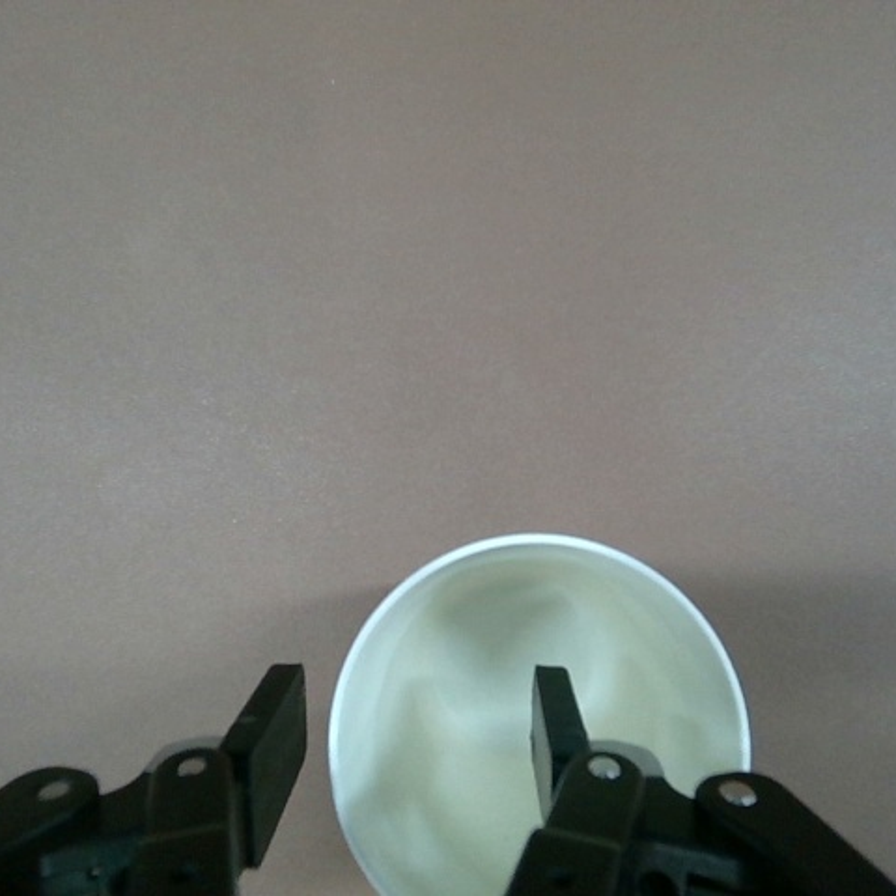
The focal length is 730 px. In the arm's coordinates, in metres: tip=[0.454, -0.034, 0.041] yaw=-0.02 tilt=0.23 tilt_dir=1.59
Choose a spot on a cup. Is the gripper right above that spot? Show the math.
Cup: at (428, 738)
Spot straight below the gripper: (425, 699)
Offset right in the picture: about 0.000 m
Offset up in the picture: about -0.010 m
Picture right, in the arm's axes = (cos(yaw), sin(yaw)) = (cos(-0.02), sin(-0.02)) = (1.000, -0.020)
Picture up, in the arm's axes = (-sin(yaw), cos(yaw)) = (0.020, 1.000)
Move = offset right * picture right + offset up * picture up = 0.000 * (1.000, -0.020) + (-0.010) * (0.020, 1.000) = (0.000, -0.010) m
Goal = tip + move = (0.454, -0.034) + (0.000, -0.010) = (0.454, -0.044) m
Length of the move = sqrt(0.000^2 + (-0.010)^2) = 0.010 m
Lined up (within 0.02 m)? 0.010 < 0.02, so yes
